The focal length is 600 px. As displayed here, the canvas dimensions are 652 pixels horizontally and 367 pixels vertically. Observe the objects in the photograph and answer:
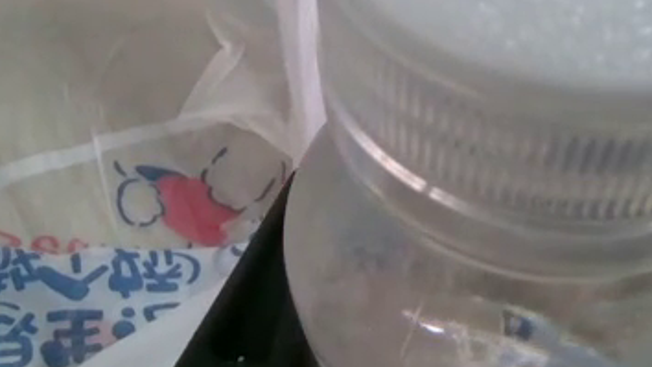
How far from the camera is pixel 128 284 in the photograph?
27.9 centimetres

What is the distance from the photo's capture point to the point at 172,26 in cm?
33.0

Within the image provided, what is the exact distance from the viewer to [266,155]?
13.82 inches

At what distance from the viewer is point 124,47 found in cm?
32.6

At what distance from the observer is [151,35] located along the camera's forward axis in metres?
0.329
